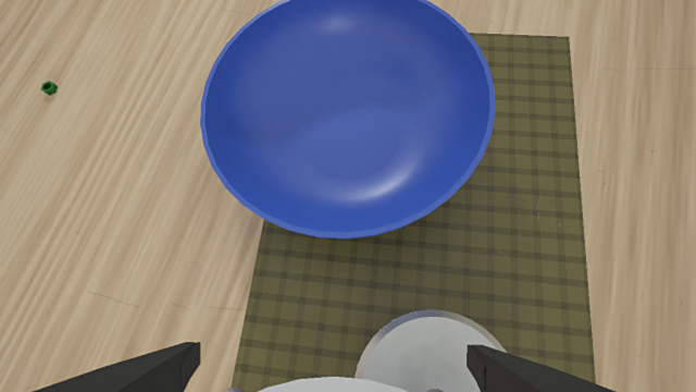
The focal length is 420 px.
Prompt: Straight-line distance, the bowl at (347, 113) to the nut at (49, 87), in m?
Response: Around 0.246 metres, point to point.

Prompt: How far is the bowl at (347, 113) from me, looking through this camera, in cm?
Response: I'd say 30.7 centimetres.

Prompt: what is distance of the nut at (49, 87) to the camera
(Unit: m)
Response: Maybe 0.343 metres.

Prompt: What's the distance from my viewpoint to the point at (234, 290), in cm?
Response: I'd say 27.3 centimetres.

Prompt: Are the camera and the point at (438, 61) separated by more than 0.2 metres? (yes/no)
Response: Yes.

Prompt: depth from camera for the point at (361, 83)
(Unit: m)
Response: I'd estimate 0.315 metres.

